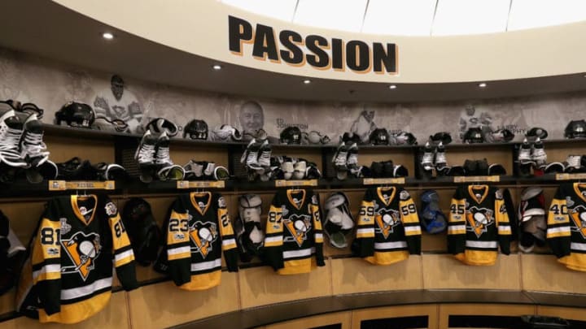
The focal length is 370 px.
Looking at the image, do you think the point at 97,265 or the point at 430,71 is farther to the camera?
the point at 430,71

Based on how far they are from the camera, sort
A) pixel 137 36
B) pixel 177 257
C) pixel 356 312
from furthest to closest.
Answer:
pixel 356 312, pixel 177 257, pixel 137 36

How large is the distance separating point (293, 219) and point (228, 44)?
5.92ft

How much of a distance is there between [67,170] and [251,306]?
220cm

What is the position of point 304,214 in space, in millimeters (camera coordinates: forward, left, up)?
(3879, -122, -514)

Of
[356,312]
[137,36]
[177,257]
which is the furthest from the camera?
[356,312]

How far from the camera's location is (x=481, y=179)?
4098mm

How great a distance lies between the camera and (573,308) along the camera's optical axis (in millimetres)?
3682

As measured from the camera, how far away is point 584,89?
4348 mm

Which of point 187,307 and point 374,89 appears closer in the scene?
point 187,307

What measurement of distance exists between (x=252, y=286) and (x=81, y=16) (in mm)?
2776

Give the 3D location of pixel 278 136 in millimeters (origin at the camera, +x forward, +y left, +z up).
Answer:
(4375, 166, 333)

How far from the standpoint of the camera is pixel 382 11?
4270 mm

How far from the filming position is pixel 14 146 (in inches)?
80.5

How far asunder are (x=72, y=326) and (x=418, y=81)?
12.1 ft

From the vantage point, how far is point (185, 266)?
9.97 ft

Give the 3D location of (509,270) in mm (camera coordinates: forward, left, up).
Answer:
(4340, -2514, -1227)

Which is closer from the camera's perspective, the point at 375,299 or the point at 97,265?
the point at 97,265

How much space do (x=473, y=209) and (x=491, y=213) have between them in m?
0.20

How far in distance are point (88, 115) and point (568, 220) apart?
461 cm

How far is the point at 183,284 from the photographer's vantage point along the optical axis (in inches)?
121

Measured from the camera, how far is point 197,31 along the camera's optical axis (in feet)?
9.30

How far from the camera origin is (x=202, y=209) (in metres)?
3.28
